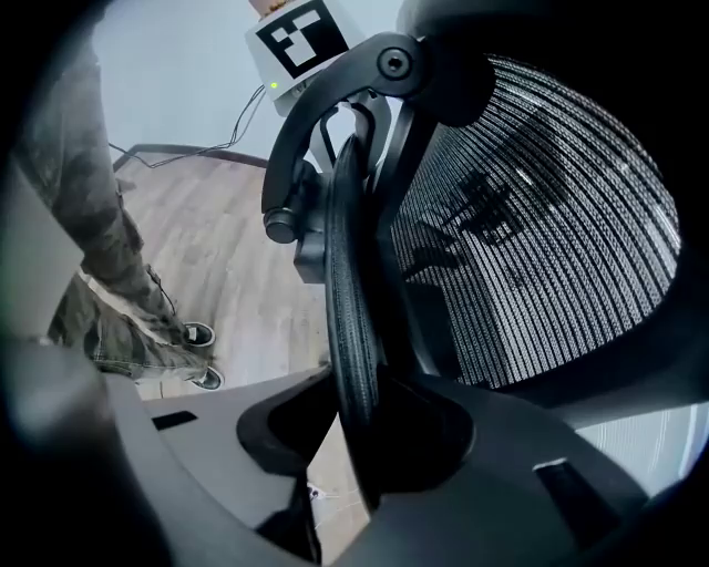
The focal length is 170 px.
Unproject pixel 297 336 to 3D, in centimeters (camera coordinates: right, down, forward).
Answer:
(-31.4, 29.1, 85.1)

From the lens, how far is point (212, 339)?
2.058 feet

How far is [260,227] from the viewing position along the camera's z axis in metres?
1.03

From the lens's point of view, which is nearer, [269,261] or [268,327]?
[268,327]

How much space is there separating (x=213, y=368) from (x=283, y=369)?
34.1 centimetres

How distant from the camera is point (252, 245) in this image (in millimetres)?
944

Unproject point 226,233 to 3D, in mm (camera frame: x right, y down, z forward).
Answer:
(-824, -313, 890)

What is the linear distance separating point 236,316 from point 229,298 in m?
0.10

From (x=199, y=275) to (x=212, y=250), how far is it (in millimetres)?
170

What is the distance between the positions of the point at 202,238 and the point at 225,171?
77.9 centimetres

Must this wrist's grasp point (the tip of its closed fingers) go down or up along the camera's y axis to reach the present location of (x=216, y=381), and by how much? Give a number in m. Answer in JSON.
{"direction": "down", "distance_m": 0.392}

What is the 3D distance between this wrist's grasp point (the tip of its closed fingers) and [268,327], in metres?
0.84

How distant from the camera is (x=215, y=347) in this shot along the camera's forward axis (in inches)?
24.94

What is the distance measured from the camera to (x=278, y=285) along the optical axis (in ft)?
3.03

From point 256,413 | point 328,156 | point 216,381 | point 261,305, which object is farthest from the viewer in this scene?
point 261,305

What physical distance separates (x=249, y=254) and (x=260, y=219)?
30.4 centimetres

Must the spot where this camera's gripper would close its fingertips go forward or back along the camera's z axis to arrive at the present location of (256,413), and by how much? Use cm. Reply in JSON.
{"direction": "back", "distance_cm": 6.1}

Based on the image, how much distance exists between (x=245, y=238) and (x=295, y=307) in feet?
1.82

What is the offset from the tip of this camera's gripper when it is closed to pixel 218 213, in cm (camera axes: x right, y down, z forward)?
(-93.5, -52.8, 80.7)

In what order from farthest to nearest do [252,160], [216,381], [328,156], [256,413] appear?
1. [252,160]
2. [216,381]
3. [328,156]
4. [256,413]

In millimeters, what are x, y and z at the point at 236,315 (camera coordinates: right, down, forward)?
(-612, 169, 746)

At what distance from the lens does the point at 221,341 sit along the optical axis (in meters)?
0.66

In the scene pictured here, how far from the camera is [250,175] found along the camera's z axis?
1.18 m

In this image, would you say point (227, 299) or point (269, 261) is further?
point (269, 261)

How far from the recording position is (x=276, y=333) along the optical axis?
0.81 m

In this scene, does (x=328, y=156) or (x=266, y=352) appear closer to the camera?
(x=328, y=156)

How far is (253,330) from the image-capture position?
75.6 centimetres
